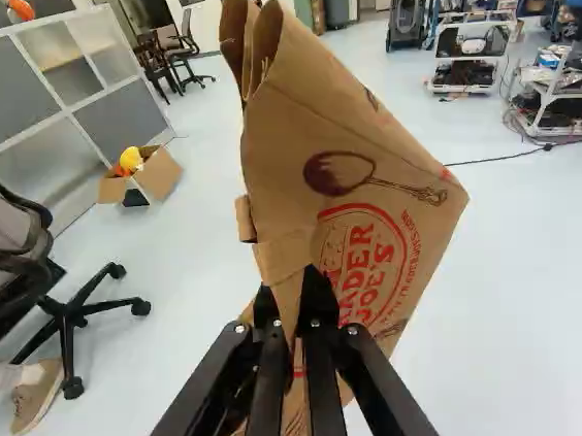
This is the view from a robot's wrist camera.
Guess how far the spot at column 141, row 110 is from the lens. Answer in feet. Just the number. 7.9
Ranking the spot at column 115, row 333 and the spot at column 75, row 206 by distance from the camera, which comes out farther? spot at column 75, row 206
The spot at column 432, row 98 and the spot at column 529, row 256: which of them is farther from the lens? spot at column 432, row 98
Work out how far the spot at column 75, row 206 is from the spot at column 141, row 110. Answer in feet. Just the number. 3.5
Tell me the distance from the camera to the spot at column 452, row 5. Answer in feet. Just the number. 12.3
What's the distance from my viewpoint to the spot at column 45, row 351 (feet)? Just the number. 3.7
